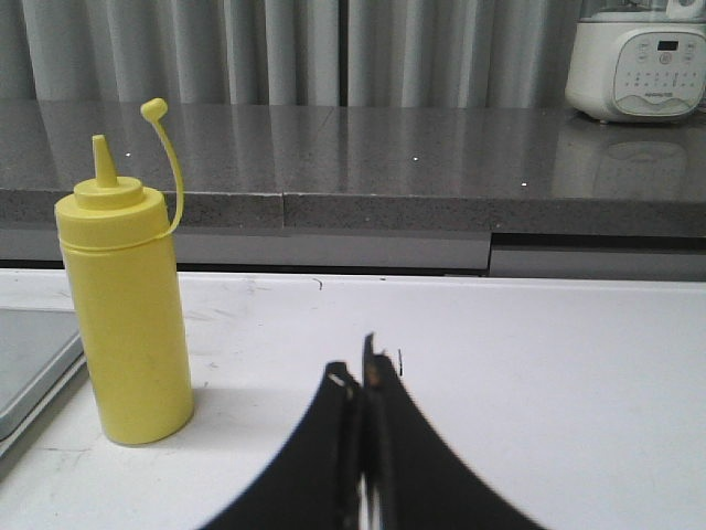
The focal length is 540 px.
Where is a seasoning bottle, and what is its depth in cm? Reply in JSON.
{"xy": [127, 310], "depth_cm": 32.6}
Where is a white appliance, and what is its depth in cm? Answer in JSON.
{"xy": [640, 61], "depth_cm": 82.6}
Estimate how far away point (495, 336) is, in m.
0.492
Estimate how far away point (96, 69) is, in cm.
116.1
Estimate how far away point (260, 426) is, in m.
0.384
